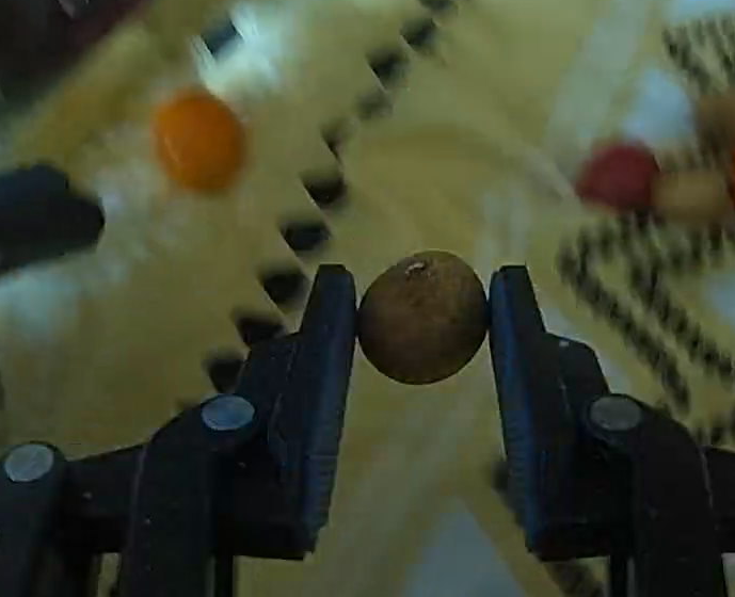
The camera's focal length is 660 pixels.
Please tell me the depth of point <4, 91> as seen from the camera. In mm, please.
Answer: It's about 235 millimeters away.
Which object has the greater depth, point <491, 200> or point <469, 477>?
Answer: My answer is point <491, 200>.
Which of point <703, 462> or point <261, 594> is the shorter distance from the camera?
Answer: That would be point <703, 462>.
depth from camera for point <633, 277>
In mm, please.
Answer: Close to 187 millimeters.
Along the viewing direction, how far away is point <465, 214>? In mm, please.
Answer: Close to 208 millimeters.
